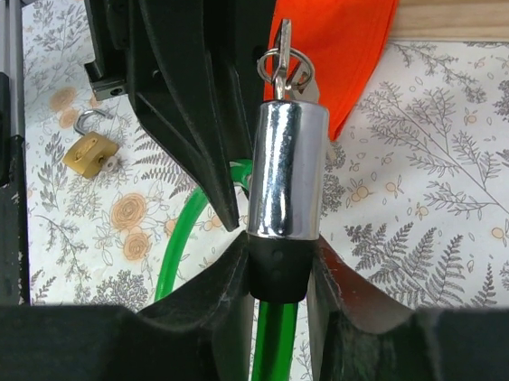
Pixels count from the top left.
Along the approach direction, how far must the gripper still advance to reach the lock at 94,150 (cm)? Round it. 22
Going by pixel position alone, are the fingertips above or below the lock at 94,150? below
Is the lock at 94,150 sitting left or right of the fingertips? left
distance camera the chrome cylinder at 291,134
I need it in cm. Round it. 11
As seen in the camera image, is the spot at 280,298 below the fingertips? yes
